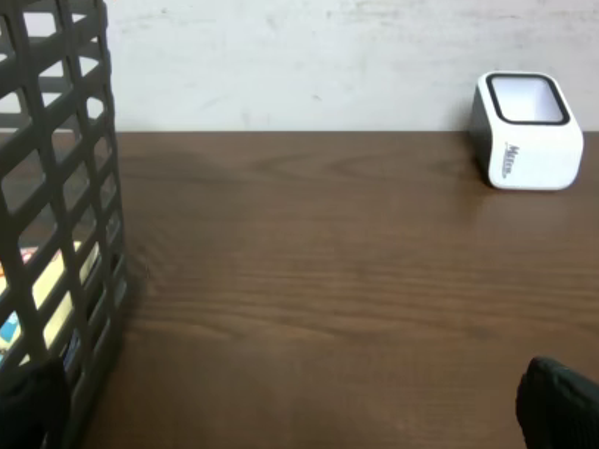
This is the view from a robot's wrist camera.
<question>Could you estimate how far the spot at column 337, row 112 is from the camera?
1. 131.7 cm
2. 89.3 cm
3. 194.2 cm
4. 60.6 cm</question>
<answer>4</answer>
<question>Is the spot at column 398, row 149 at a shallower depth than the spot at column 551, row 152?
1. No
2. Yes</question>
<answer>1</answer>
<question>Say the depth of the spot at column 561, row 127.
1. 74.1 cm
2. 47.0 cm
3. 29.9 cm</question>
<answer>2</answer>
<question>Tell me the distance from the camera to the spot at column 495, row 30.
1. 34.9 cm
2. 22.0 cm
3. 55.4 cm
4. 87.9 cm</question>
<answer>3</answer>
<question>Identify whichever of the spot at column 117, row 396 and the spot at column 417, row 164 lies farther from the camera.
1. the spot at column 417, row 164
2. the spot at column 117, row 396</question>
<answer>1</answer>
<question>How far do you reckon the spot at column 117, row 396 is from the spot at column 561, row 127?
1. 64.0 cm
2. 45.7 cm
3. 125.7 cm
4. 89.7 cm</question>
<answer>2</answer>
